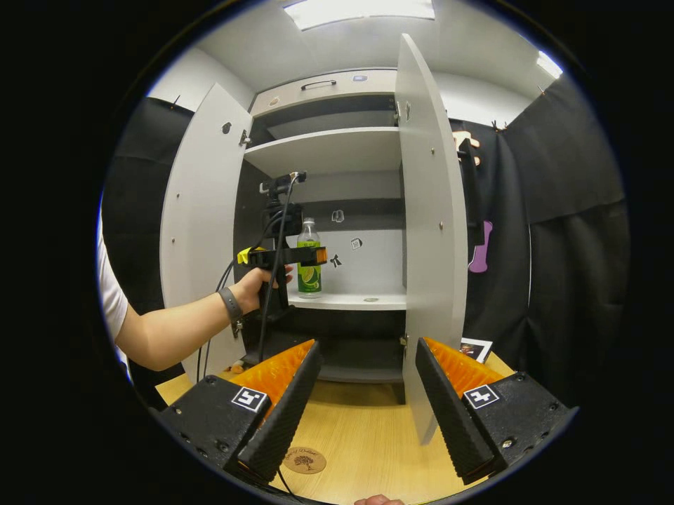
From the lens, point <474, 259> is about 31.0 inches away.
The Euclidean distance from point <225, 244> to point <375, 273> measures 19.7 inches.
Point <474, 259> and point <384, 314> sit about 19.9 inches from each other.
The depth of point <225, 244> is 21.8 inches.
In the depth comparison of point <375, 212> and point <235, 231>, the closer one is point <235, 231>.
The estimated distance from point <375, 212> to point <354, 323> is 17.2 inches.
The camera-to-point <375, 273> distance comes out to 28.3 inches.
